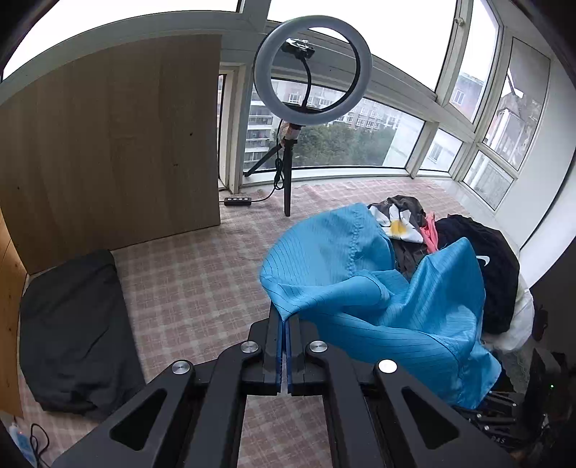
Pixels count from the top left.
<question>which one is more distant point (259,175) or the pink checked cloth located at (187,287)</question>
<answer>That would be point (259,175).</answer>
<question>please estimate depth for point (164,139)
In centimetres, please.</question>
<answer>Around 34.1 cm.</answer>
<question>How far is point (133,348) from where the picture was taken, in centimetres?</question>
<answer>About 24.6 cm.</answer>
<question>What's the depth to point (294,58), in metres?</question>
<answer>It's roughly 0.357 m from the lens.</answer>
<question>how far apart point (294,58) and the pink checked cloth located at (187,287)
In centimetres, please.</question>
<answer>They're about 51.0 cm apart.</answer>
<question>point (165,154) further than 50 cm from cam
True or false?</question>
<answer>False</answer>
